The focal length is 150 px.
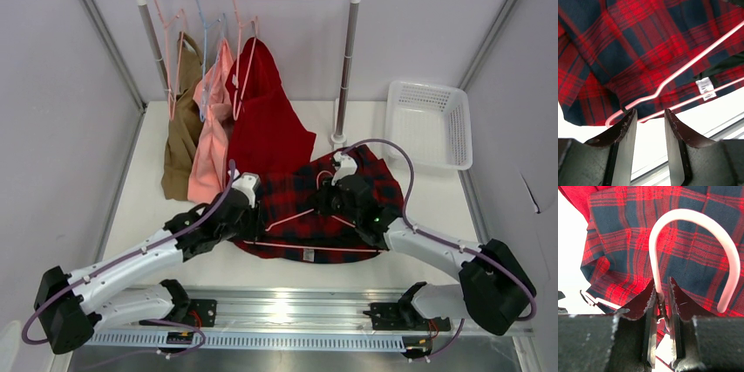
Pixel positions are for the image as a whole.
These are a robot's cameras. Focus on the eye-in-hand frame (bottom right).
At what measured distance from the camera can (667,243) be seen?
7.69 inches

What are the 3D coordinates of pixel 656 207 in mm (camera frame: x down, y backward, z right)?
(-96, -196, 7)

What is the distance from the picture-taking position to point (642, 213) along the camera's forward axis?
0.690ft

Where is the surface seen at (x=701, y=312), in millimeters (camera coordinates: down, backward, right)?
(16, -70, 24)

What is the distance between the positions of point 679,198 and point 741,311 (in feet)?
0.501

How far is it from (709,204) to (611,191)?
14.3 cm

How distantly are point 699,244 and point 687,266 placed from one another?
31mm

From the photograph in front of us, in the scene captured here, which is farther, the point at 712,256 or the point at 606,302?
the point at 606,302

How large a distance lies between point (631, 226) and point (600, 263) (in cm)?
12.0

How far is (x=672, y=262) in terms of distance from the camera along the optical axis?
0.199 m

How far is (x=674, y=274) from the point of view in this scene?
0.665 feet

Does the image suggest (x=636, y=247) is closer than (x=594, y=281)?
Yes

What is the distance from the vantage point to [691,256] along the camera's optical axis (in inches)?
7.35

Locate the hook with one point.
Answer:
(692,212)

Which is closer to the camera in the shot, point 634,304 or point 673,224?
point 634,304

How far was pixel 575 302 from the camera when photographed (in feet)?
1.333

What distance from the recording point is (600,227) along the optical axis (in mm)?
248

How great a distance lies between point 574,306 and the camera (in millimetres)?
407
